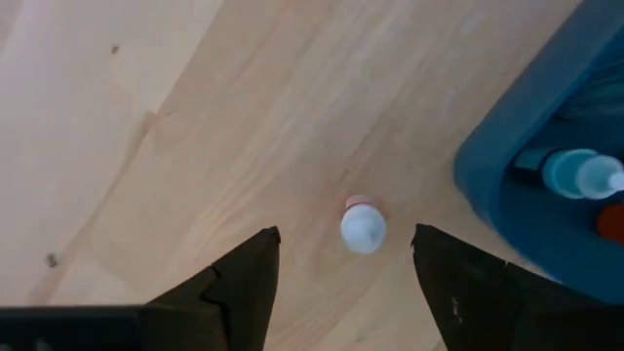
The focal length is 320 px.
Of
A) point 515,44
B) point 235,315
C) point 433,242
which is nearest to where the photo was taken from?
point 235,315

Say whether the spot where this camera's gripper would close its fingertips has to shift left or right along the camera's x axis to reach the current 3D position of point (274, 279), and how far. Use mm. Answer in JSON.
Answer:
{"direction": "left", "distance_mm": 22}

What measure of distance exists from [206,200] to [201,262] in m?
0.036

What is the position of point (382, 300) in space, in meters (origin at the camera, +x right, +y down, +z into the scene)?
(0.036, 0.065, 0.168)

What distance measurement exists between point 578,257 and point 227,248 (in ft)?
0.571

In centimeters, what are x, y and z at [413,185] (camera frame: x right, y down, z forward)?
(5.0, 0.4, 15.9)

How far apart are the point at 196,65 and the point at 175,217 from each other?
8.3cm

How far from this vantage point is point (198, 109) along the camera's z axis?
0.166m

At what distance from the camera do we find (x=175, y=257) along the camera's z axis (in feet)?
0.585

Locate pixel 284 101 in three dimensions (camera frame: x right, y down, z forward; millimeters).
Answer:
(-15, -39, 161)

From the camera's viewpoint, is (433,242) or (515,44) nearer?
(433,242)

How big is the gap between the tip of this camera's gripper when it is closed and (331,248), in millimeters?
61

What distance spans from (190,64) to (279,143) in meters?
0.062

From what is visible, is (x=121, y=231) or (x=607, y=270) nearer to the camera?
(x=607, y=270)

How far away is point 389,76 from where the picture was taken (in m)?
0.154

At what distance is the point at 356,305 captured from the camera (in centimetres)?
17.0

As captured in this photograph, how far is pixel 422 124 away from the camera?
0.155 m

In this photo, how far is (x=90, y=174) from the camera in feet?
0.582

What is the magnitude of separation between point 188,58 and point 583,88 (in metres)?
0.190

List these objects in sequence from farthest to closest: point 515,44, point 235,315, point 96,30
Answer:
1. point 96,30
2. point 515,44
3. point 235,315

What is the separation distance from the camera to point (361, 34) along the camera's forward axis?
0.153 meters

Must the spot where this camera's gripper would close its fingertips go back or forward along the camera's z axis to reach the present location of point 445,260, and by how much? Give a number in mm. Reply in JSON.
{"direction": "back", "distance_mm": 26}

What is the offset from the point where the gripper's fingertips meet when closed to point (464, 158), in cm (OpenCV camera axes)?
(5.5, -2.8, 2.6)

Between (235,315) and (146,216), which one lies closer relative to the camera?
(235,315)

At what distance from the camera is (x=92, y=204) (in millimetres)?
180

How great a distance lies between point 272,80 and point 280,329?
5.33 inches

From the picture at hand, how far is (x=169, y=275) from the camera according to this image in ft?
0.591
